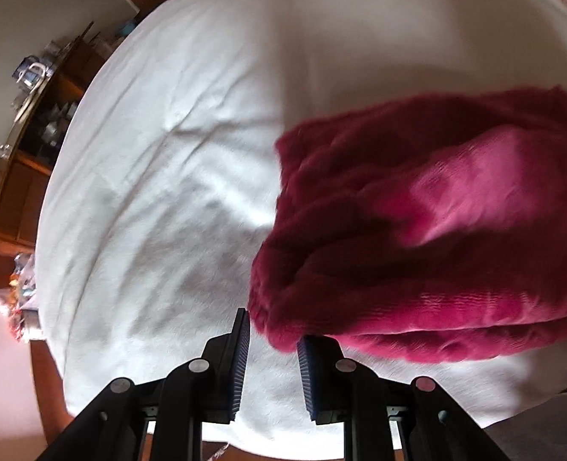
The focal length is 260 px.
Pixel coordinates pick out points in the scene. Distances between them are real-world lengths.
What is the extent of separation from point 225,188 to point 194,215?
0.138ft

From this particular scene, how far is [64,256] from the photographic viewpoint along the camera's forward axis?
0.855 feet

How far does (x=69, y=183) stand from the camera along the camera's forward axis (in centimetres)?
28.6

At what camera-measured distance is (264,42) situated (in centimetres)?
27.2

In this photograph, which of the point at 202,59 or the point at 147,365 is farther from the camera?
the point at 202,59

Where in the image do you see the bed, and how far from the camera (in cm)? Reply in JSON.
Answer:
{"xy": [156, 206], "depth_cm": 26.1}

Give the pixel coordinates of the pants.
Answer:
(437, 232)

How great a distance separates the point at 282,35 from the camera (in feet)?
0.883

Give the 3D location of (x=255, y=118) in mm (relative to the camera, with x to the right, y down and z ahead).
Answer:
(-28, -120, 262)

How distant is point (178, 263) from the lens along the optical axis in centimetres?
23.9

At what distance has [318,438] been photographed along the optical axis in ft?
0.582

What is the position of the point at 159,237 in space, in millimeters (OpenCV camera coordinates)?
(-128, 6, 251)

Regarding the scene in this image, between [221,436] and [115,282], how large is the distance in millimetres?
198

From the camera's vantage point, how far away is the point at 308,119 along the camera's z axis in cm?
24.9

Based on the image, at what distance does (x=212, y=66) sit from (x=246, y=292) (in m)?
0.278

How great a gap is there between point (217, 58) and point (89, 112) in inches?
9.41

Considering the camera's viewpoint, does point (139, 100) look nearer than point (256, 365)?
No

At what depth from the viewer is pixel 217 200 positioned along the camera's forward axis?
0.838ft
